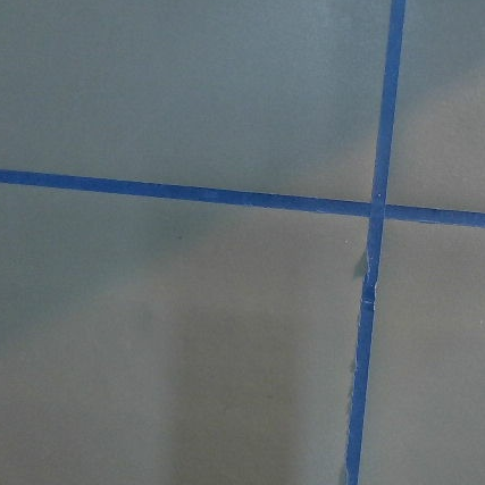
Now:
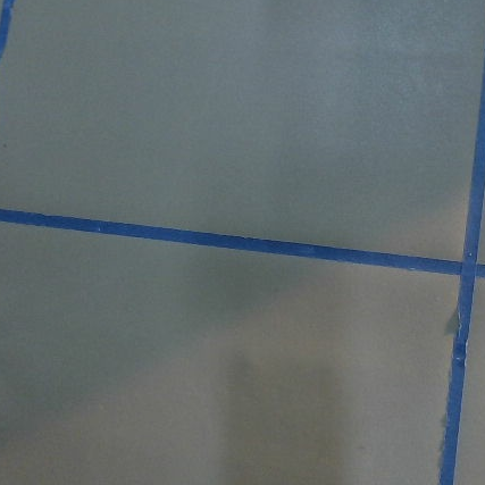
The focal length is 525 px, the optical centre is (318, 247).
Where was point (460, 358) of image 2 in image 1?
[369, 301]
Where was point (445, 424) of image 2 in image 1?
[355, 369]
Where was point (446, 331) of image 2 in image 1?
[355, 274]
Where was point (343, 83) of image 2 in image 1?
[246, 18]
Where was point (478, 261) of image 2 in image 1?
[387, 202]
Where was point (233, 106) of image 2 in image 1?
[131, 44]
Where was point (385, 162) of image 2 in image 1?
[291, 101]
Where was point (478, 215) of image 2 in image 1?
[387, 154]
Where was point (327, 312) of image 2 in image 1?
[233, 259]
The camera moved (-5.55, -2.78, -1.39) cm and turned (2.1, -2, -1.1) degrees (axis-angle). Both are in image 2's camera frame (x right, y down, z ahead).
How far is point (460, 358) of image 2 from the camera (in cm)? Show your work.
In image 1: (369, 301)
Lens distortion: small
With the camera's turn undone = (369, 301) rotated by (-2.1, 2, 1.1) degrees = (387, 322)
Parallax in x = 387 - 460 = -73 px
Pixels from centre = 387 - 318 = 69 px
Depth = (focal length * move right - pixels from centre * move ahead) / parallax = (525 * (-5.55) - 69 * (-1.39)) / (-73) = (-2913.75 - (-95.91)) / (-73) = -2817.84 / (-73) = 38.6 cm
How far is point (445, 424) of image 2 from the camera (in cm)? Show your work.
In image 1: (355, 369)
Lens distortion: small
With the camera's turn undone = (355, 369) rotated by (-2.1, 2, 1.1) degrees = (371, 391)
Parallax in x = 371 - 445 = -74 px
Pixels from centre = 371 - 318 = 53 px
Depth = (focal length * move right - pixels from centre * move ahead) / parallax = (525 * (-5.55) - 53 * (-1.39)) / (-74) = (-2913.75 - (-73.67)) / (-74) = -2840.08 / (-74) = 38.4 cm
